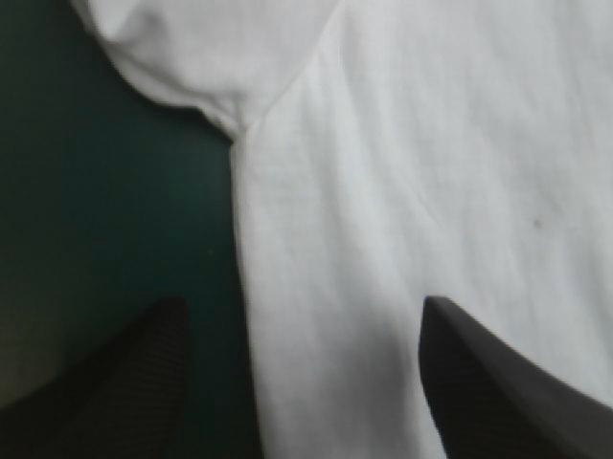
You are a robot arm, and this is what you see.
### How far is the sleeve located at (211, 57) from where the picture was taken? (in centimetres)
13 centimeters

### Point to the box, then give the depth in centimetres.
not found

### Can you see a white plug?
no

